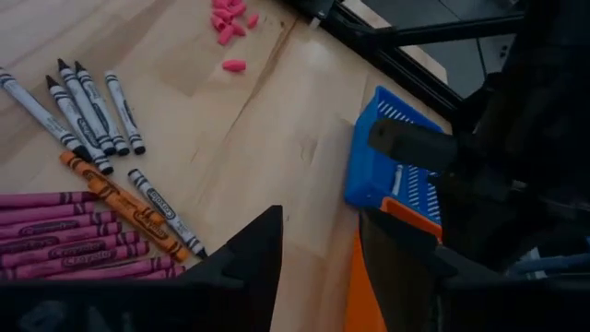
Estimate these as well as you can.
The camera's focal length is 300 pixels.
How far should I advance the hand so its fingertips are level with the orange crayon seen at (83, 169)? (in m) About 0.10 metres
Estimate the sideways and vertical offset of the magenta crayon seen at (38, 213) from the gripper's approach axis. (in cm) Left by 17 centimetres / down by 3 centimetres
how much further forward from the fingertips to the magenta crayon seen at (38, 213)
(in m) About 0.07 metres
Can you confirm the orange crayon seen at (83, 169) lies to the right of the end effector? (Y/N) N
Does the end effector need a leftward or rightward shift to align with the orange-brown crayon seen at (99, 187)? Left
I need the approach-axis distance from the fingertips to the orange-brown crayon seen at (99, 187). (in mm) About 89 millimetres
